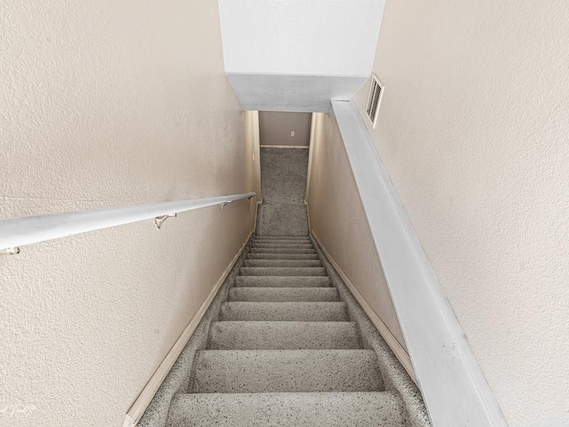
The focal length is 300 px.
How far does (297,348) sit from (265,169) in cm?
586

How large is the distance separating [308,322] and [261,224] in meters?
4.37

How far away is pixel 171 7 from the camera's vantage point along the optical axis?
3.72 ft

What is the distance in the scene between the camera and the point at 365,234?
1687mm

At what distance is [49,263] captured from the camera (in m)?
0.56

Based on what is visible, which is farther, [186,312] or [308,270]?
[308,270]

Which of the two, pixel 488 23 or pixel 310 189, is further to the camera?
pixel 310 189

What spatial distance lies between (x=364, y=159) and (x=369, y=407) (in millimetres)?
1403

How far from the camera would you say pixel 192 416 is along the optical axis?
38.3 inches

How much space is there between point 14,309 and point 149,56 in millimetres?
814

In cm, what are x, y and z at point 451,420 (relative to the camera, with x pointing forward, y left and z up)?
(87, -49, -61)

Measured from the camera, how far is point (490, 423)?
0.82 meters

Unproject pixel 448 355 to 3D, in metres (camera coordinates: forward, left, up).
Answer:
(0.98, -0.55, -0.47)

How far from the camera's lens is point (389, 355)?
1196 mm

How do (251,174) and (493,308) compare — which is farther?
(251,174)

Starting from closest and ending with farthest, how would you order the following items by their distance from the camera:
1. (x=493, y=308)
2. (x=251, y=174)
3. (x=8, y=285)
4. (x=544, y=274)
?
(x=8, y=285) < (x=544, y=274) < (x=493, y=308) < (x=251, y=174)

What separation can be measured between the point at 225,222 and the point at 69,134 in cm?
183

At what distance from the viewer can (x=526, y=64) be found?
764mm

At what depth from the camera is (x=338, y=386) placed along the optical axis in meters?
1.20

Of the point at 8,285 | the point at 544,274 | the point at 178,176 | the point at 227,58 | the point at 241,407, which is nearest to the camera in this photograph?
the point at 8,285

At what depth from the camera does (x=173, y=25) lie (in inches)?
45.9

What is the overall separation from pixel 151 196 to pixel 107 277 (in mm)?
321

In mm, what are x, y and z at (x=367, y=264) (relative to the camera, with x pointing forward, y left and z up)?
(1643, -462, -284)
